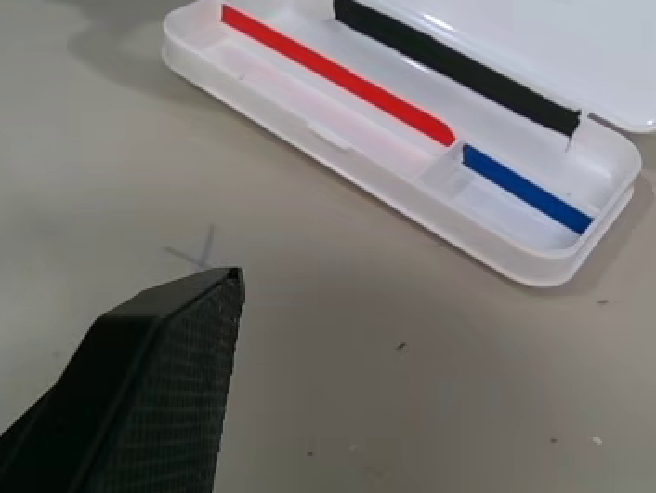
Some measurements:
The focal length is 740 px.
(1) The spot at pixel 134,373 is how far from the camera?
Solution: ~71 millimeters
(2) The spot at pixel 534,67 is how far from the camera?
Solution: ~299 millimeters
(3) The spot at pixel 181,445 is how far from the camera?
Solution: ~79 millimeters
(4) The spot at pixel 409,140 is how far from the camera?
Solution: ~300 millimeters
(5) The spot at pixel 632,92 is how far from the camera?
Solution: ~281 millimeters
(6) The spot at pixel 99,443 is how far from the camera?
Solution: ~64 millimeters
